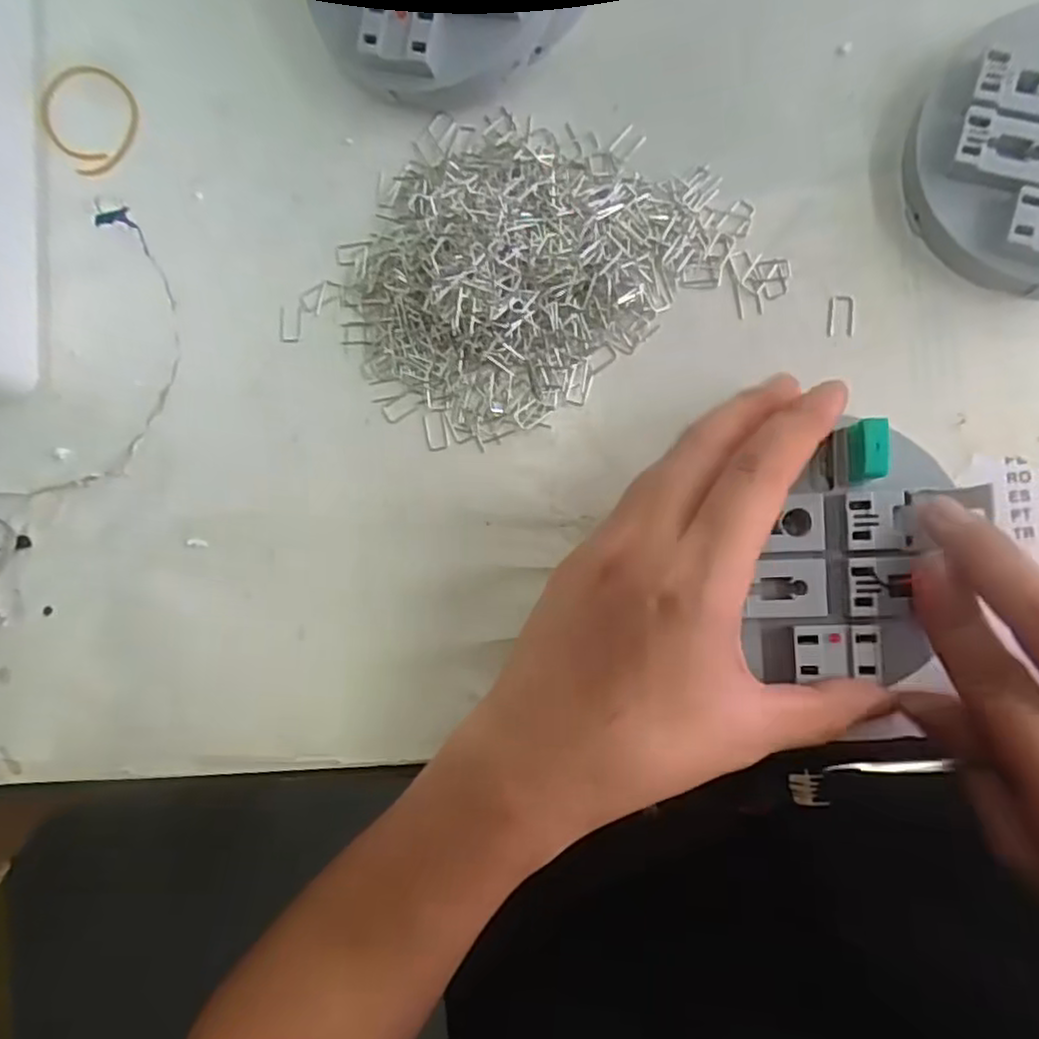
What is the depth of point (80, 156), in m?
0.303
